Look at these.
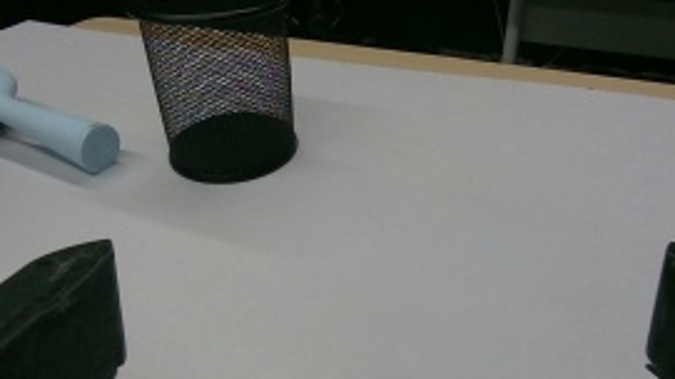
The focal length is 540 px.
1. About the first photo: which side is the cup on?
Left
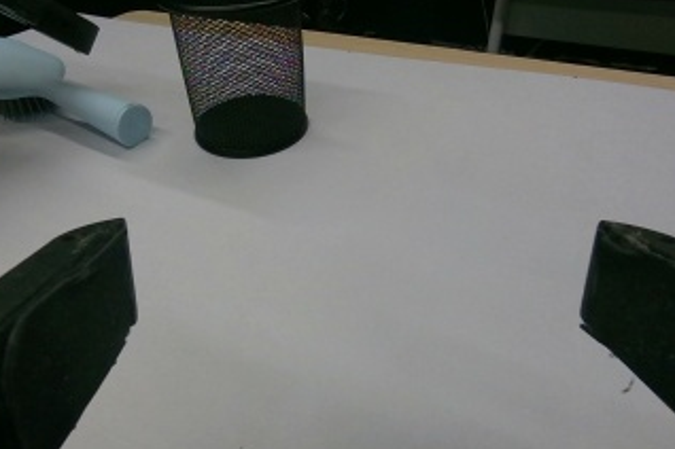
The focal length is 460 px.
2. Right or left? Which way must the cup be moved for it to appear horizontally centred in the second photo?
Right
